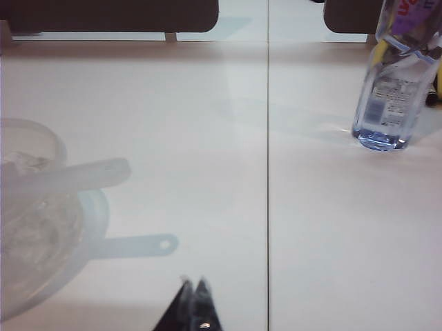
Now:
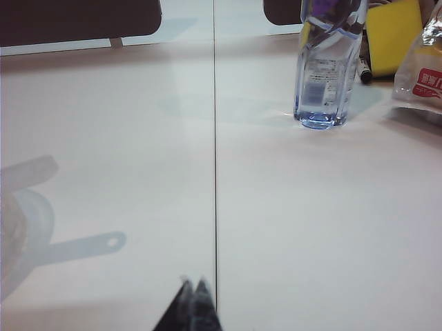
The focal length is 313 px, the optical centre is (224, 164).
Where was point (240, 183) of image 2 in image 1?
[293, 200]
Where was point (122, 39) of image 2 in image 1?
[177, 34]
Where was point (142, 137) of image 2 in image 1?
[195, 139]
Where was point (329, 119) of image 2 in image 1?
[390, 141]
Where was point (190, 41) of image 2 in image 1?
[244, 41]
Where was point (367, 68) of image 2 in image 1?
[433, 90]
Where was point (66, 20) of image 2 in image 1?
[127, 11]
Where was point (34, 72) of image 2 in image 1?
[92, 60]
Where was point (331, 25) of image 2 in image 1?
[408, 47]
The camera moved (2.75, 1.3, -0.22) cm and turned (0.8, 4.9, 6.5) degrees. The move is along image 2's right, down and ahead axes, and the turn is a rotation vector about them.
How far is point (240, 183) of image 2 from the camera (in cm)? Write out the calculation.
Match in image 1: (293, 200)
Lens distortion: small
With the camera's turn undone = (293, 200) rotated by (-0.8, -4.9, -6.5) degrees = (269, 197)
Disparity in x = 269 − 240 = 29 px
Pixels from centre = 269 − 224 = 45 px
Depth = (focal length × move right − pixels from centre × move ahead) ÷ disparity = (313 × 2.75 − 45 × (-0.22)) ÷ 29 = (860.75 − (-9.9)) ÷ 29 = 870.65 ÷ 29 = 30.0 cm
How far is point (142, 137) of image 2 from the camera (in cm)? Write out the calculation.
Match in image 1: (195, 139)
Lens distortion: small
With the camera's turn undone = (195, 139) rotated by (-0.8, -4.9, -6.5) degrees = (165, 148)
Disparity in x = 165 − 142 = 23 px
Pixels from centre = 165 − 224 = -59 px
Depth = (focal length × move right − pixels from centre × move ahead) ÷ disparity = (313 × 2.75 − (-59) × (-0.22)) ÷ 23 = (860.75 − 12.98) ÷ 23 = 847.77 ÷ 23 = 36.9 cm
